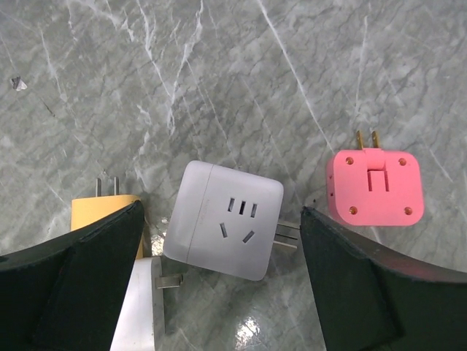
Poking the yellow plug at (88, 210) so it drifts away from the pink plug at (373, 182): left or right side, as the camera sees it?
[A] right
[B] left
[A] right
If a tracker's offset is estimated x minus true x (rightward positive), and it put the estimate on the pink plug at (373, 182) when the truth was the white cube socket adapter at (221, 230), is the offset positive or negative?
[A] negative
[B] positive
[B] positive
